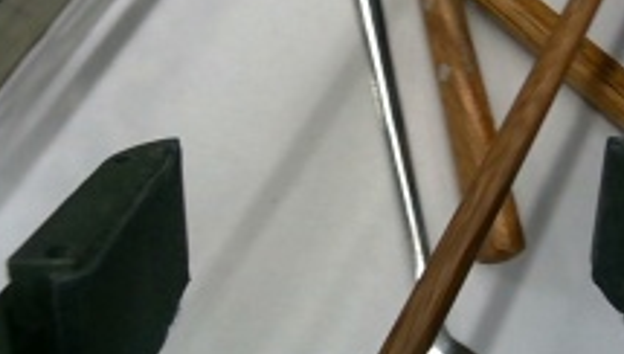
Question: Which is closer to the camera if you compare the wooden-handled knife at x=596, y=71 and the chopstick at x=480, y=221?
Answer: the chopstick

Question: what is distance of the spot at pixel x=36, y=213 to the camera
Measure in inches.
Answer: about 7.8 in

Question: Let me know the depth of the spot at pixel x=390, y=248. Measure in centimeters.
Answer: about 19.4 cm

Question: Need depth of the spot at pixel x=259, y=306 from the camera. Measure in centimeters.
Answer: about 18.9 cm

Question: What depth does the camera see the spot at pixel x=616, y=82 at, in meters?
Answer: about 0.193 m

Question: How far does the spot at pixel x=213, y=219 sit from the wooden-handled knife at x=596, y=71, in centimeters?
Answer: about 12.9 cm

